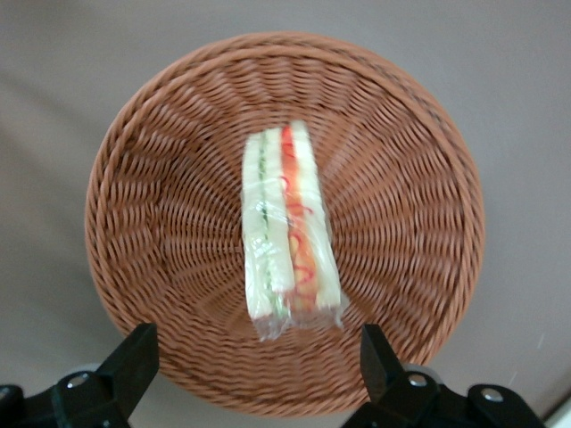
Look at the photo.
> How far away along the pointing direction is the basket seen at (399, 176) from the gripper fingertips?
13.0 cm
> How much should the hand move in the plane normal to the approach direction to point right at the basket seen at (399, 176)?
10.3 cm to the right, 6.6 cm up
